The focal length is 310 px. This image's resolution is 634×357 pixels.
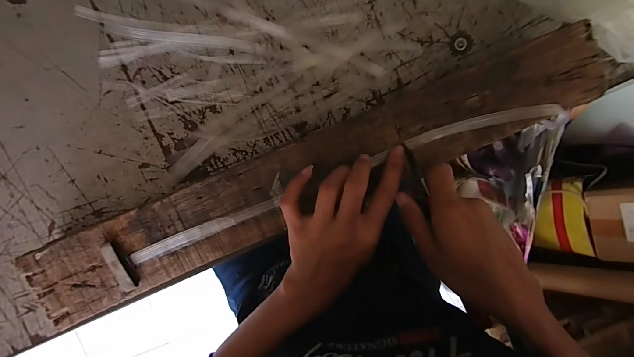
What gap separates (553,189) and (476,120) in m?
0.932

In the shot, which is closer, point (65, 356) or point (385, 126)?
point (385, 126)

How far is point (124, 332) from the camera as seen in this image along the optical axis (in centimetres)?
123.6

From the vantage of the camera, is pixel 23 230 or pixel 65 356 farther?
pixel 65 356

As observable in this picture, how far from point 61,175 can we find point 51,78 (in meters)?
0.091

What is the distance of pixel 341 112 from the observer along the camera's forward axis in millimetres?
305

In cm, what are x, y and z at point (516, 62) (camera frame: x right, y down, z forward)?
(17.0, -9.9, 26.2)

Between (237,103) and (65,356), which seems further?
(65,356)

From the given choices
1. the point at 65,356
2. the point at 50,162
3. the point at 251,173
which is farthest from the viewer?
the point at 65,356

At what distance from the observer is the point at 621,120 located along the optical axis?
0.863 metres

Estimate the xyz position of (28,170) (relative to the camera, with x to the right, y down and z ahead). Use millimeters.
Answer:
(-277, -7, 295)

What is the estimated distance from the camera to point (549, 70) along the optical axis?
263 millimetres

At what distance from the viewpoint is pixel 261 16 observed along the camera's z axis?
29.2 cm

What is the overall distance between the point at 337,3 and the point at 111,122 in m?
0.244

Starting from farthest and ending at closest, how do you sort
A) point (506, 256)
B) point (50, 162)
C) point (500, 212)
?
point (500, 212), point (50, 162), point (506, 256)

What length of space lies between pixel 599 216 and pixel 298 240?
3.105 ft

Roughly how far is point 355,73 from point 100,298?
0.994 feet

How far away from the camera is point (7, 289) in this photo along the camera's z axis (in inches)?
12.00

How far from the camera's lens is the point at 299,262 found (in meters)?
0.263

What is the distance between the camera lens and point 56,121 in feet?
0.963

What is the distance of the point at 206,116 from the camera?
298mm

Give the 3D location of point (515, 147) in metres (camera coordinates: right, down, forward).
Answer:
(0.642, -0.102, 0.999)

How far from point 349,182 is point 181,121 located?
18.0 cm
